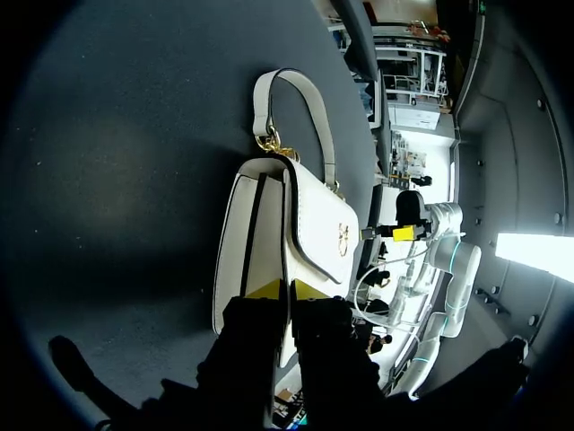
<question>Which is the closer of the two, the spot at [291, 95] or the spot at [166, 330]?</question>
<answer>Between the spot at [291, 95] and the spot at [166, 330], the one closer to the camera is the spot at [166, 330].</answer>
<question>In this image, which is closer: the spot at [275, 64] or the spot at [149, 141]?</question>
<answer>Of the two, the spot at [275, 64] and the spot at [149, 141], the one nearest the camera is the spot at [149, 141].</answer>
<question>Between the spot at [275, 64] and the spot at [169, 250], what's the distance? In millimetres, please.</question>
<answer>The spot at [169, 250] lies at a distance from the spot at [275, 64] of about 177 mm.</answer>
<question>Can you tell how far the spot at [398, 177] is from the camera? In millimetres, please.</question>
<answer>The spot at [398, 177] has a depth from the camera of 4285 mm.</answer>
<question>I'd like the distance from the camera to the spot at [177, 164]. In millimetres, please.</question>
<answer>The camera is separated from the spot at [177, 164] by 89 mm.</answer>
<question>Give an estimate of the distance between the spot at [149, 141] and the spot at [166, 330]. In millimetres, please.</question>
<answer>From the spot at [149, 141] to the spot at [166, 330] it is 115 mm.</answer>
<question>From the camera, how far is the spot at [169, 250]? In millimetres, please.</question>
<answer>The range from the camera to the spot at [169, 250] is 92 mm.</answer>
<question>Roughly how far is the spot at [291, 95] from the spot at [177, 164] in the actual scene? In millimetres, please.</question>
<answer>Between the spot at [291, 95] and the spot at [177, 164], the distance is 139 mm.</answer>
